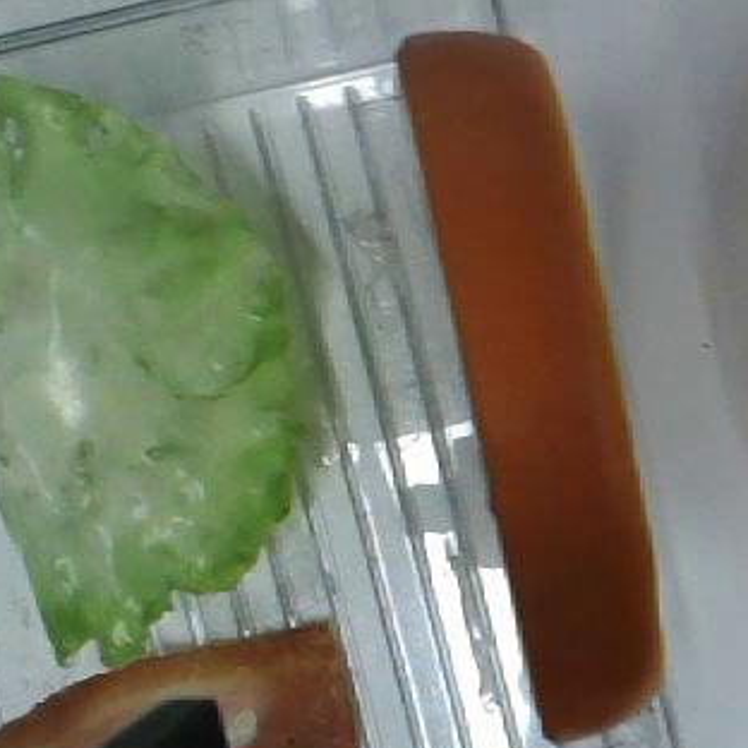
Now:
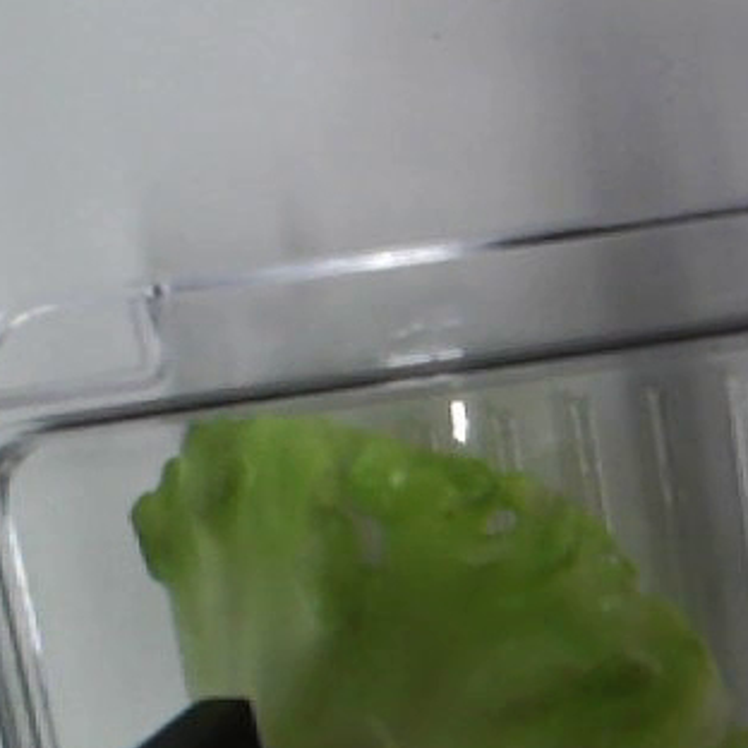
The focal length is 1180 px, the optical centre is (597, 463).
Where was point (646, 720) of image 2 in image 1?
[211, 258]
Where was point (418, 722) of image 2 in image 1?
[64, 246]
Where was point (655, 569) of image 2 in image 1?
[271, 227]
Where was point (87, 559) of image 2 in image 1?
out of view
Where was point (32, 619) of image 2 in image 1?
out of view
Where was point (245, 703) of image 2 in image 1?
on the gripper
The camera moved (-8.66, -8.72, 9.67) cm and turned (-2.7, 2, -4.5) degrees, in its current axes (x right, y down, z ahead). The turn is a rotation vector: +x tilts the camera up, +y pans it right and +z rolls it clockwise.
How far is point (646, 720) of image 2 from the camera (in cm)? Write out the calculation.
In image 1: (211, 258)
Lens distortion: small
Corrected for the turn = (211, 258) rotated by (2.7, -2, 4.5) degrees = (181, 165)
Parallax in y = 165 - 720 = -555 px
Pixels from centre = 165 - 463 = -298 px
Depth = (focal length * move down - pixels from centre * move ahead) / parallax = (1180 * (-8.72) - (-298) * 9.67) / (-555) = (-10289.6 - (-2881.66)) / (-555) = -7407.94 / (-555) = 13.3 cm
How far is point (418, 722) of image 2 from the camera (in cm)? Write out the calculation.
In image 1: (64, 246)
Lens distortion: small
Corrected for the turn = (64, 246) rotated by (2.7, -2, 4.5) degrees = (29, 140)
Parallax in y = 140 - 722 = -582 px
Pixels from centre = 140 - 463 = -323 px
Depth = (focal length * move down - pixels from centre * move ahead) / parallax = (1180 * (-8.72) - (-323) * 9.67) / (-582) = (-10289.6 - (-3123.41)) / (-582) = -7166.19 / (-582) = 12.3 cm
